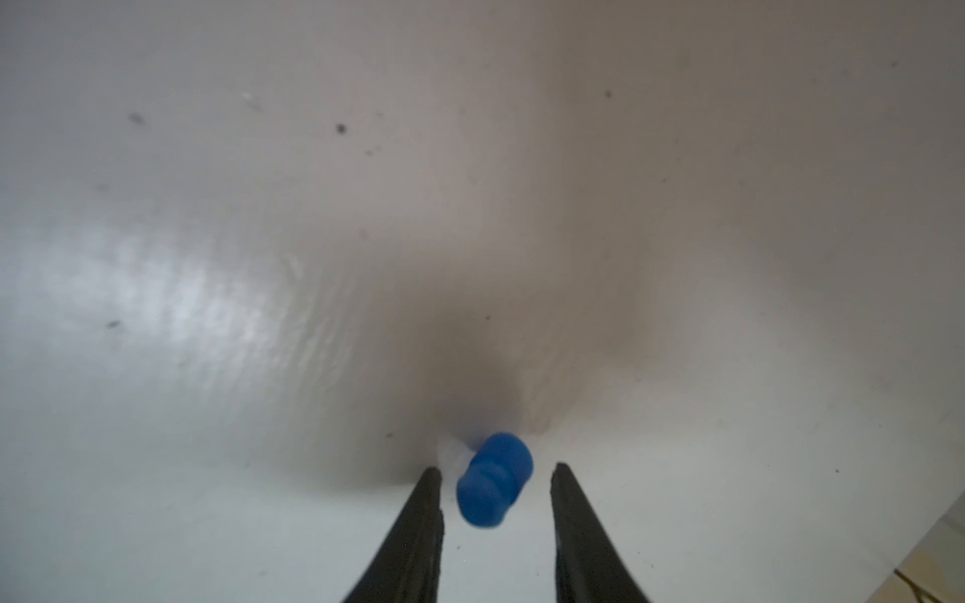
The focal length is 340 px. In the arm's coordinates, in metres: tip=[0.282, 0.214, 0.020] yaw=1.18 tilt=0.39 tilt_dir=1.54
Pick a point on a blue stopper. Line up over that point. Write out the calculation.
Blue stopper: pixel (490, 484)
Spot straight below the gripper: (492, 488)
Error right in the picture ≈ -0.002 m
Error up in the picture ≈ 0.008 m
Picture right, in the arm's axes = (cos(yaw), sin(yaw)) = (cos(1.18), sin(1.18)) = (0.381, 0.925)
Picture up, in the arm's axes = (-sin(yaw), cos(yaw)) = (-0.925, 0.381)
Move = error right × picture right + error up × picture up = -0.002 × (0.381, 0.925) + 0.008 × (-0.925, 0.381) = (-0.008, 0.001) m
New position = tip + move = (0.282, 0.214) + (-0.008, 0.001) = (0.274, 0.215) m
Length of the move = √((-0.008)² + 0.001²) = 0.008 m
Lined up to begin with (within 0.02 m)? 0.008 < 0.02, so yes
